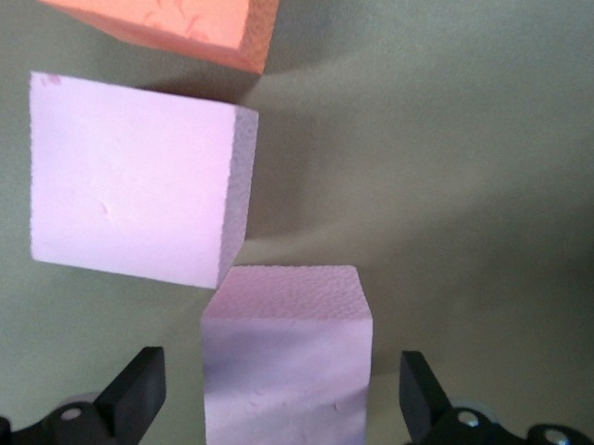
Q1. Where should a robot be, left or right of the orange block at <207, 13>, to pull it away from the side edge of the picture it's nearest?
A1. right

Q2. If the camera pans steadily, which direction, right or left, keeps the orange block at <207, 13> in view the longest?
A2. left

